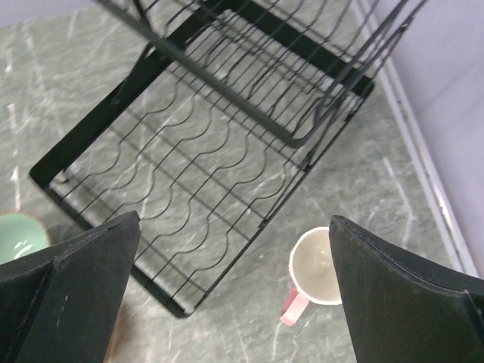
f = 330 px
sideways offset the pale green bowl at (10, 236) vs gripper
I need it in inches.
left: 12.3
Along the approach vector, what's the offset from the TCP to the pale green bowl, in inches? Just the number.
5.6
